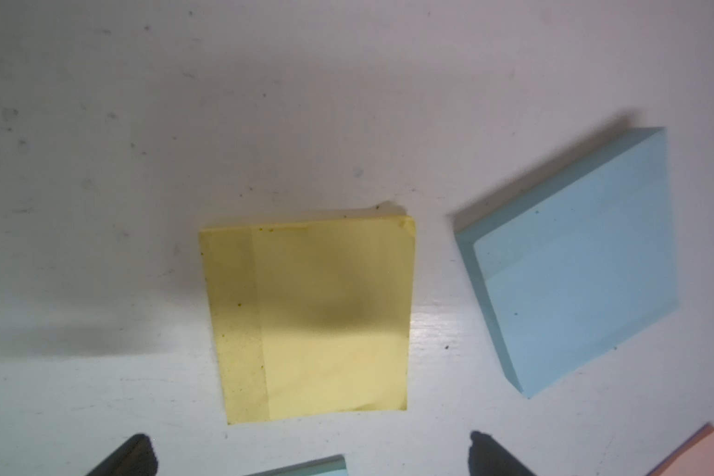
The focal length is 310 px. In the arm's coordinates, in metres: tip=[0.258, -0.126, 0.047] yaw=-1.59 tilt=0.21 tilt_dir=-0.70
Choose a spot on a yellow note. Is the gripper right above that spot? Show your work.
Yellow note: at (310, 317)
Where the gripper would land: (306, 375)
Error right in the picture ≈ 0.002 m
Error up in the picture ≈ 0.024 m
Picture right, in the arm's axes = (cos(yaw), sin(yaw)) = (cos(-1.59), sin(-1.59)) = (-0.019, -1.000)
Picture up, in the arm's axes = (-sin(yaw), cos(yaw)) = (1.000, -0.019)
Move = error right × picture right + error up × picture up = 0.002 × (-0.019, -1.000) + 0.024 × (1.000, -0.019) = (0.024, -0.002) m
New position = tip + move = (0.258, -0.126) + (0.024, -0.002) = (0.282, -0.128) m
Distance to move = √(0.024² + (-0.002)²) = 0.024 m
Lined up (within 0.02 m)? 0.024 ≥ 0.02, so no
